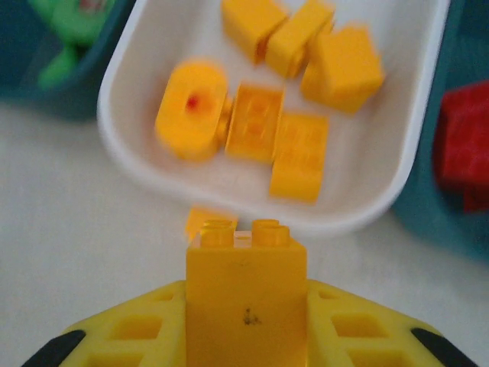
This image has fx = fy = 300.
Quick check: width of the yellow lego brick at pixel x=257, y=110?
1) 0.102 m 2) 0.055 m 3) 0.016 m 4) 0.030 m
4) 0.030 m

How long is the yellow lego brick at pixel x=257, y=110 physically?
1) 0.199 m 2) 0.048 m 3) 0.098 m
2) 0.048 m

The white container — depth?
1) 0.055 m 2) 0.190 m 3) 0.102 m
2) 0.190 m

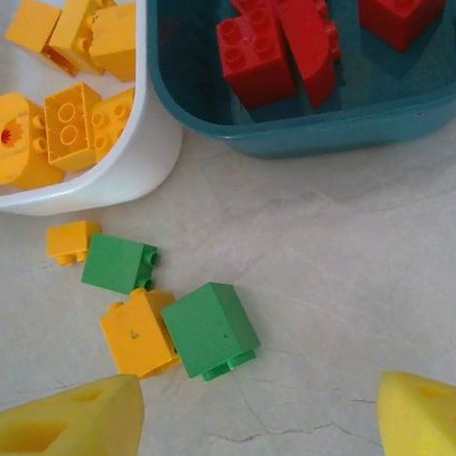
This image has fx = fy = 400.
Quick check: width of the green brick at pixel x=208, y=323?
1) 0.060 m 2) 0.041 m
2) 0.041 m

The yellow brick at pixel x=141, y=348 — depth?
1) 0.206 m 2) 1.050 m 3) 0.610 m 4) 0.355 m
1) 0.206 m

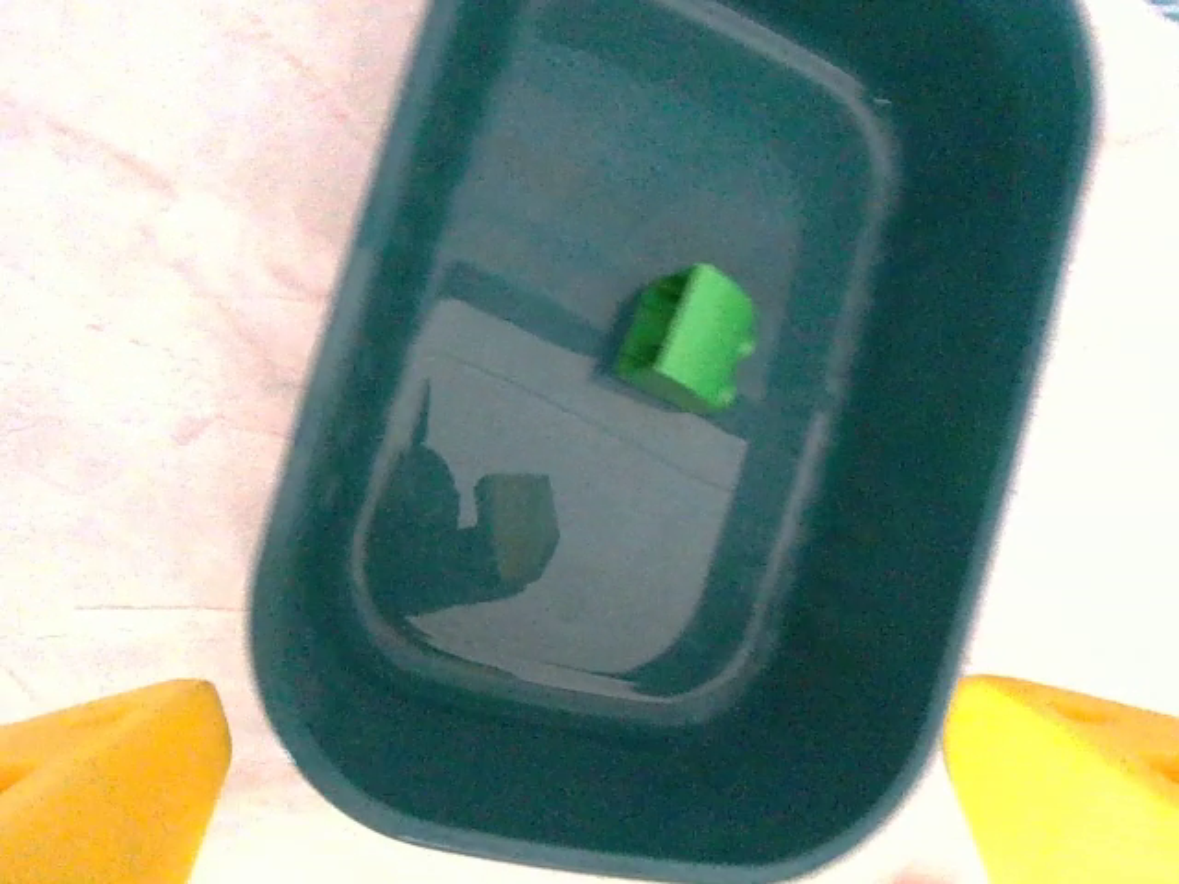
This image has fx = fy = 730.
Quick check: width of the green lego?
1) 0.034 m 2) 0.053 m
1) 0.034 m

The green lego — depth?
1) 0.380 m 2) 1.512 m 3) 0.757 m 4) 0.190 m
4) 0.190 m

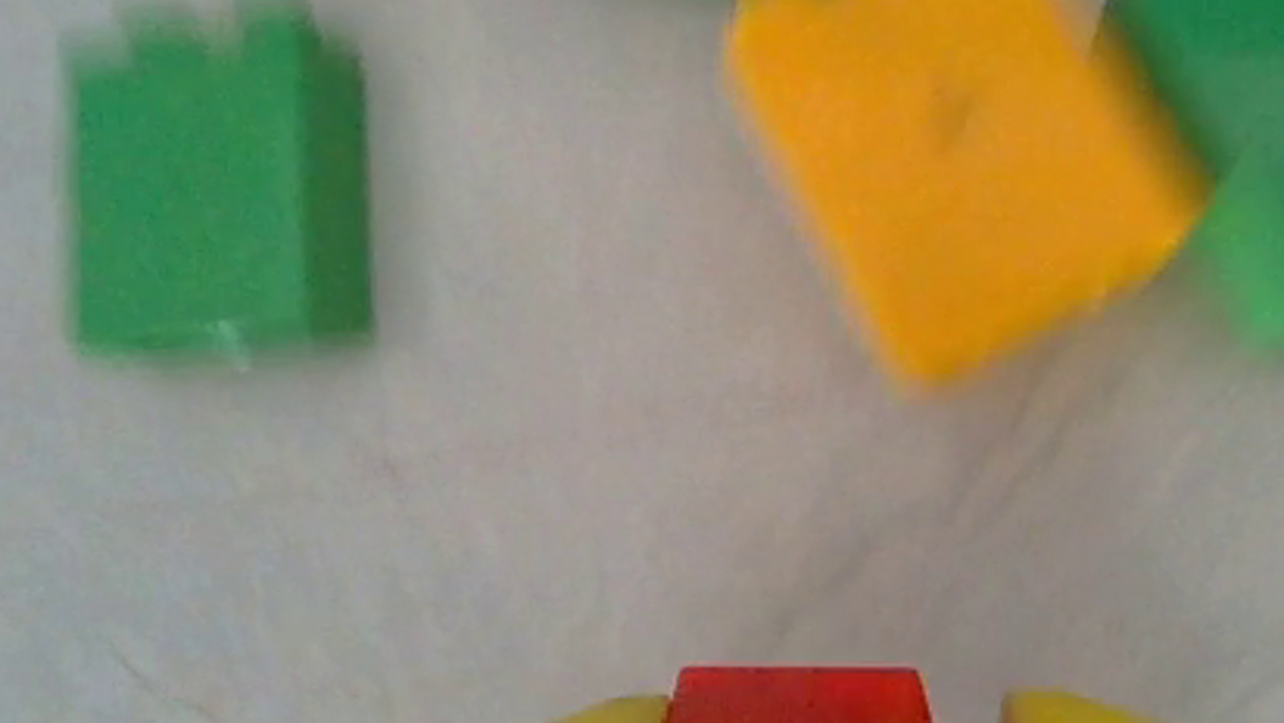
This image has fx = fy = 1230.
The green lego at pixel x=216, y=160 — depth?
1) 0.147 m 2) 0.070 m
1) 0.147 m

